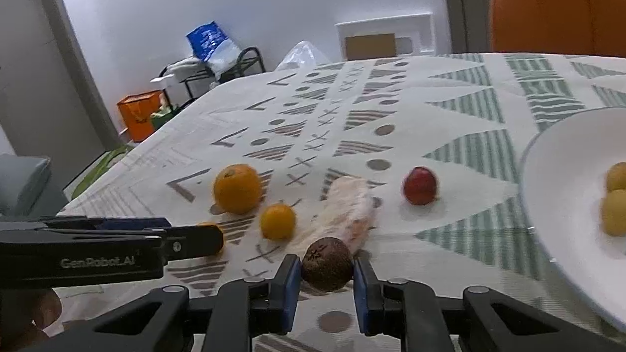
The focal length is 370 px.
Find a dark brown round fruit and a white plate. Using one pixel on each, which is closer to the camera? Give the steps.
Dark brown round fruit: at (326, 263), depth ≈ 13.1 cm
White plate: at (562, 170), depth ≈ 20.2 cm
Compare the depths: 13.1 < 20.2
Closer: dark brown round fruit
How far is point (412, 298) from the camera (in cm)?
8.8
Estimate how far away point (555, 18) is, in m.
0.56
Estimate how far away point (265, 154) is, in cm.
34.2
